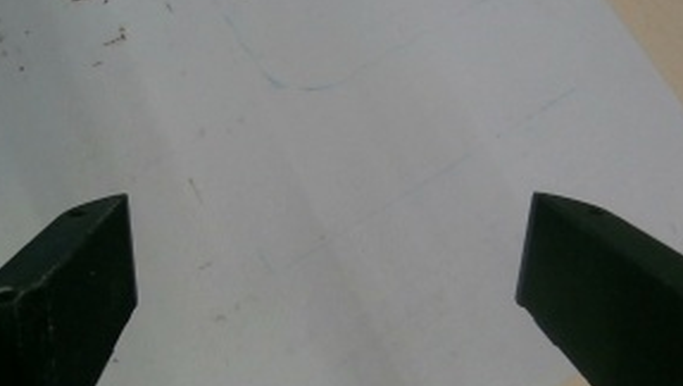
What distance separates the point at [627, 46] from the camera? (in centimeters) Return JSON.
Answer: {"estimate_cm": 31.9}
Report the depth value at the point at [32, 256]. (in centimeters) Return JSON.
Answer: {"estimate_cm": 7.1}
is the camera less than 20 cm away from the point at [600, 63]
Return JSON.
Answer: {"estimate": false}
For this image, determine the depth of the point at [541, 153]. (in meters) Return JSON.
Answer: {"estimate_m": 0.298}
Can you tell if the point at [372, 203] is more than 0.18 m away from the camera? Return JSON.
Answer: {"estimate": true}
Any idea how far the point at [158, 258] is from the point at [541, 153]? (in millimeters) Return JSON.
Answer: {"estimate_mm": 214}
